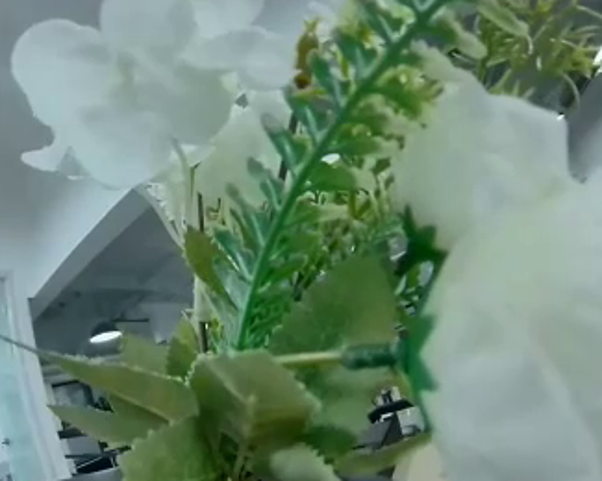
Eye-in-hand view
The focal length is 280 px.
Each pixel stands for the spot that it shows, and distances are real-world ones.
<question>need distance pixel <87, 191> to pixel <10, 171>
Roughly is fine.</question>
<answer>1.1m.</answer>
<question>So is pixel <65, 198> further from the camera than 0.68m, would you say? (yes/no)</question>
<answer>Yes.</answer>
<question>Distance of pixel <56, 184> from the lens? Roughly is fine.</question>
<answer>1.7m.</answer>
<question>Checking: how far is pixel <56, 184> from pixel <65, 198>? Roughly is fine.</question>
<answer>0.3m.</answer>
<question>how far past pixel <19, 376> is pixel <104, 311>, depth-wise
Roughly is fine.</question>
<answer>2.4m.</answer>
<question>Pixel <10, 171> — depth? Roughly is fine.</question>
<answer>1.6m.</answer>
<question>What's the distance between pixel <104, 311> and pixel <19, 376>? Roughly is fine.</question>
<answer>2.6m.</answer>
<question>Need depth of pixel <0, 222> from the camera. Roughly is fine.</question>
<answer>1.5m.</answer>
